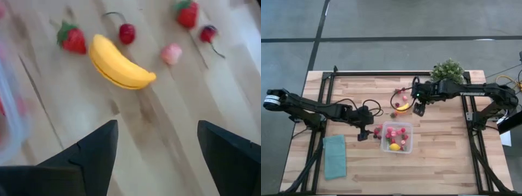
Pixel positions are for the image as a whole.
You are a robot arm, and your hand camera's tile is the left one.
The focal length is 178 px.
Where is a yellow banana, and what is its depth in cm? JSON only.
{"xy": [118, 68], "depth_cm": 21.7}
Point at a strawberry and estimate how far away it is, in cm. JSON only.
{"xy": [73, 40], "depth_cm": 21.3}
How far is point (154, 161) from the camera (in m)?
0.244
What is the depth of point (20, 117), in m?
0.225
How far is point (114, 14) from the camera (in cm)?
25.0
